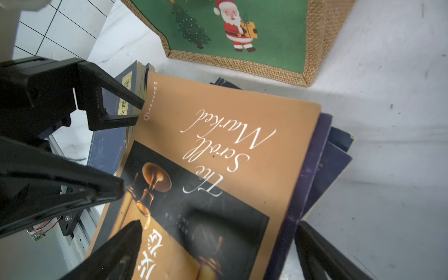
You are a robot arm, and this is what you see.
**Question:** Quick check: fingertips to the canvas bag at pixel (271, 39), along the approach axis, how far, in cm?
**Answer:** 11.9

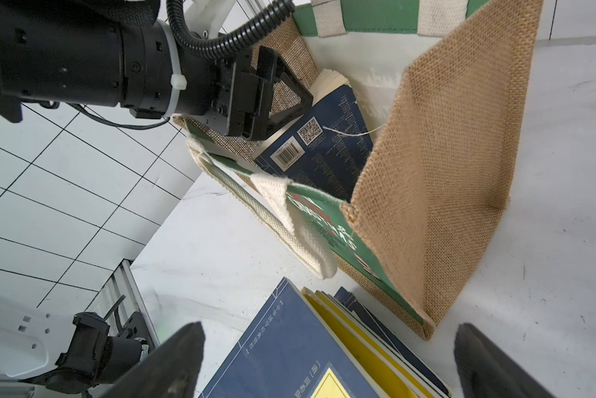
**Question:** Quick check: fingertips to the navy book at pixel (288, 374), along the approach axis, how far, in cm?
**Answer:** 5.2

